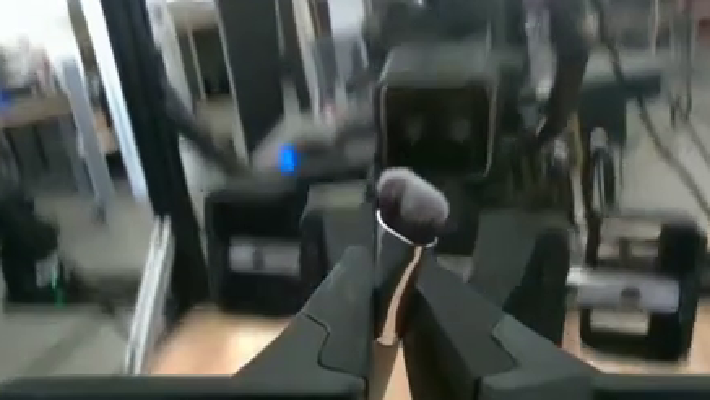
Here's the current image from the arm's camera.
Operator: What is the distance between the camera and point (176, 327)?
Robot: 56.3 cm.
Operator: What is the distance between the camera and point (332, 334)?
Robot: 6.9 cm.
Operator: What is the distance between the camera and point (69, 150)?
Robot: 409.6 cm.
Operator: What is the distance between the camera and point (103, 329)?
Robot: 60.2 cm.
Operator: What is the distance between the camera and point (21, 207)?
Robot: 60.9 cm.
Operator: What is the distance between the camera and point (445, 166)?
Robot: 21.1 cm.
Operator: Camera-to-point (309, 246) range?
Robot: 21.2 cm.
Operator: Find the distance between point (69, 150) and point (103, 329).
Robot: 406.3 cm.
